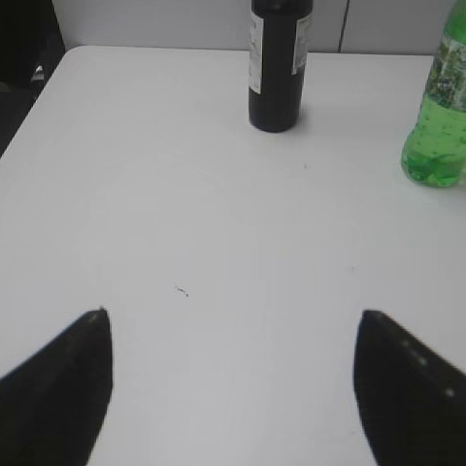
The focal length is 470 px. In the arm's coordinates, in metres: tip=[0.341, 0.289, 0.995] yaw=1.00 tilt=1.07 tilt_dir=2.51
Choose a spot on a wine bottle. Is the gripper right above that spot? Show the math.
Wine bottle: at (279, 64)
Spot straight below the gripper: below the image
Gap right in the image ~ 0.063 m
Gap up in the image ~ 0.364 m
Image right, in the arm's axes = (cos(yaw), sin(yaw)) = (cos(1.00), sin(1.00)) = (0.540, 0.841)
Image up, in the arm's axes = (-sin(yaw), cos(yaw)) = (-0.841, 0.540)
Move = gap right * image right + gap up * image up = 0.063 * (0.540, 0.841) + 0.364 * (-0.841, 0.540) = (-0.272, 0.250) m
New position = tip + move = (0.341, 0.289) + (-0.272, 0.250) = (0.069, 0.539) m
Distance to move = sqrt((-0.272)**2 + 0.250**2) = 0.369 m
Lined up (within 0.02 m)? 0.369 >= 0.02, so no
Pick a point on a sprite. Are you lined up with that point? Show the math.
Sprite: at (448, 107)
Spot straight below the gripper: below the image
Gap right in the image ~ 0.195 m
Gap up in the image ~ 0.280 m
Image right, in the arm's axes = (cos(yaw), sin(yaw)) = (cos(1.00), sin(1.00)) = (0.540, 0.841)
Image up, in the arm's axes = (-sin(yaw), cos(yaw)) = (-0.841, 0.540)
Move = gap right * image right + gap up * image up = 0.195 * (0.540, 0.841) + 0.280 * (-0.841, 0.540) = (-0.130, 0.315) m
New position = tip + move = (0.341, 0.289) + (-0.130, 0.315) = (0.211, 0.604) m
Distance to move = sqrt((-0.130)**2 + 0.315**2) = 0.341 m
Lined up (within 0.02 m)? 0.341 >= 0.02, so no
